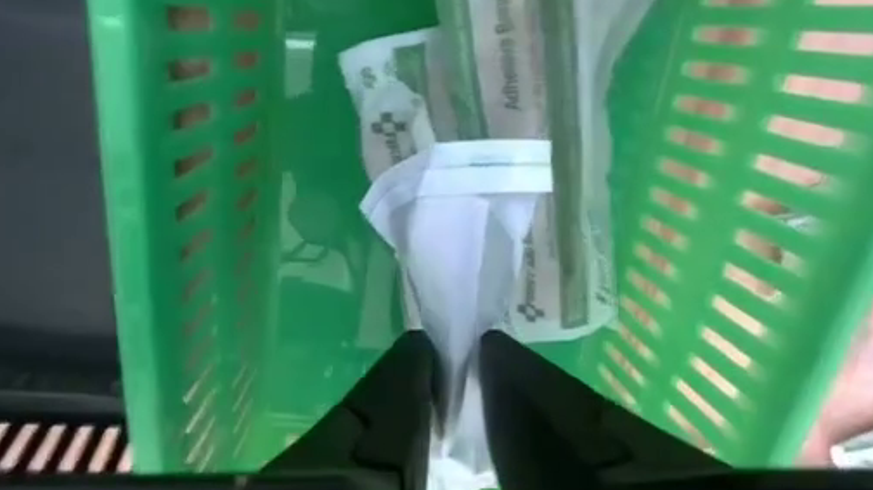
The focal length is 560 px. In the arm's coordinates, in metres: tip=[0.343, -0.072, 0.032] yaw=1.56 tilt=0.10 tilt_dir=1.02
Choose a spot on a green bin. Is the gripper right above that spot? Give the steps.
Green bin: pixel (187, 194)
Going straight down, the gripper lands at: (449, 349)
Offset right in the picture ≈ -0.042 m
Offset up in the picture ≈ 0.036 m
Picture right, in the arm's axes = (cos(yaw), sin(yaw)) = (cos(1.56), sin(1.56)) = (0.011, 1.000)
Picture up, in the arm's axes = (-sin(yaw), cos(yaw)) = (-1.000, 0.011)
Move = offset right × picture right + offset up × picture up = -0.042 × (0.011, 1.000) + 0.036 × (-1.000, 0.011) = (-0.036, -0.042) m
Goal = tip + move = (0.343, -0.072) + (-0.036, -0.042) = (0.307, -0.114) m
Distance to move = √((-0.036)² + (-0.042)²) = 0.055 m
Lined up (within 0.02 m)? 0.055 ≥ 0.02, so no
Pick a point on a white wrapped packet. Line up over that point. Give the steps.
White wrapped packet: pixel (449, 264)
Going straight down, the gripper lands at: (449, 349)
Offset right in the picture ≈ -0.001 m
Offset up in the picture ≈ 0.021 m
Picture right, in the arm's axes = (cos(yaw), sin(yaw)) = (cos(1.56), sin(1.56)) = (0.011, 1.000)
Picture up, in the arm's axes = (-sin(yaw), cos(yaw)) = (-1.000, 0.011)
Move = offset right × picture right + offset up × picture up = -0.001 × (0.011, 1.000) + 0.021 × (-1.000, 0.011) = (-0.021, -0.001) m
Goal = tip + move = (0.343, -0.072) + (-0.021, -0.001) = (0.322, -0.073) m
Distance to move = √((-0.021)² + (-0.001)²) = 0.021 m
Lined up before moving (within 0.02 m)? 0.021 ≥ 0.02, so no
